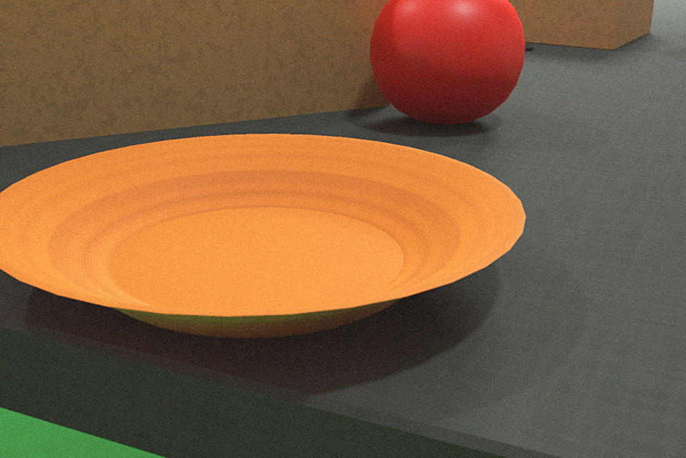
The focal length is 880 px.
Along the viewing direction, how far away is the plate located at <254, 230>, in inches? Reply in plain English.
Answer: About 11.6 in from the camera.
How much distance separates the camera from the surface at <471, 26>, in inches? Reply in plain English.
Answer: Its depth is about 16.1 in.
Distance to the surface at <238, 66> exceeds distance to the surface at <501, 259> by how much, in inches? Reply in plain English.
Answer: I'd say 6.4 in.
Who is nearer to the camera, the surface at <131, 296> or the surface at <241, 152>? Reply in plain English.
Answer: The surface at <131, 296> is closer to the camera.
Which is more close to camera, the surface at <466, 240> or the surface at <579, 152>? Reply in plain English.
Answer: The surface at <466, 240> is closest.
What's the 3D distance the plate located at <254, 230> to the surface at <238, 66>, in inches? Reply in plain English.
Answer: About 6.9 in.
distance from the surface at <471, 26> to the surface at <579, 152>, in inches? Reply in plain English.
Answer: Best guess: 3.0 in.
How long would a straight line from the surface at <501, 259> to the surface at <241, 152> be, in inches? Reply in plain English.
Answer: It's about 4.3 in.
